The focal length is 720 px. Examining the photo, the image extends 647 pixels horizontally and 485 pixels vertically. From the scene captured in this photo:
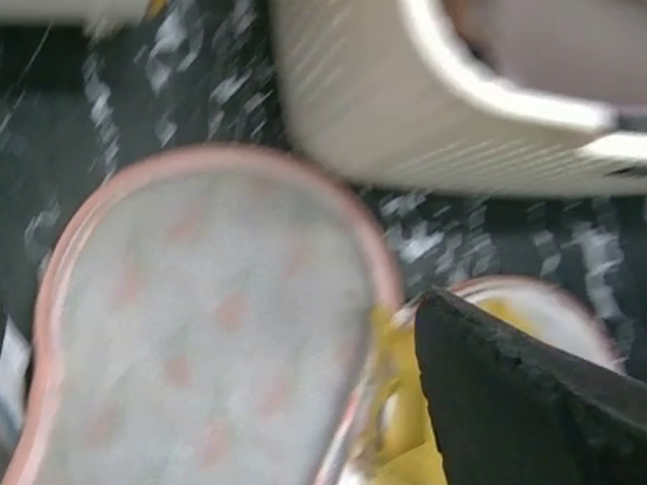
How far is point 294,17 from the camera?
0.39 m

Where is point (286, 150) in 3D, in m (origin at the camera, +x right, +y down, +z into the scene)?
(-0.023, -0.056, 0.432)

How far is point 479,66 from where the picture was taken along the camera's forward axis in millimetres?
351

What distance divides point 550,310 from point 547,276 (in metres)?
0.04

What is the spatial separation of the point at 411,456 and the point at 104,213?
21.3cm

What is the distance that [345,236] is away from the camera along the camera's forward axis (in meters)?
0.43

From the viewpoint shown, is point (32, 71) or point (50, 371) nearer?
point (50, 371)

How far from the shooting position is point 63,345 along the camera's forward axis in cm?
36.1

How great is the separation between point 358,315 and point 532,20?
18.8cm

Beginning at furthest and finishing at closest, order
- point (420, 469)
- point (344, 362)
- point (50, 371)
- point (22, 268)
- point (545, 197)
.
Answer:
point (545, 197) > point (344, 362) > point (420, 469) > point (22, 268) > point (50, 371)

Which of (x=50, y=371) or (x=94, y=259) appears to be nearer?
(x=50, y=371)

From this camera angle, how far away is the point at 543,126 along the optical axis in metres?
0.28

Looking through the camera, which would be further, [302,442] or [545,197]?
[545,197]

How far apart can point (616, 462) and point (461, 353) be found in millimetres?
47

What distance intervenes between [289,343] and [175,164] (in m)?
0.12

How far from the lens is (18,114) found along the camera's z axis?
38.1 cm

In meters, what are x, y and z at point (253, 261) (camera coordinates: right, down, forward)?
(-0.042, 0.011, 0.417)

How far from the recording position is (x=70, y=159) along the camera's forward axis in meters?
0.39

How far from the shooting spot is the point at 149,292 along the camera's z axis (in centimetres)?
39.5

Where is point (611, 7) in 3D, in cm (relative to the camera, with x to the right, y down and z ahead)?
(13.7, -11.4, 36.1)

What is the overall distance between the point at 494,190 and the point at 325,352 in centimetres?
14.0

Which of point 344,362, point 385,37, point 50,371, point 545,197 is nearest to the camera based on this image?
point 385,37

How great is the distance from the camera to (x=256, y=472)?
0.41 meters
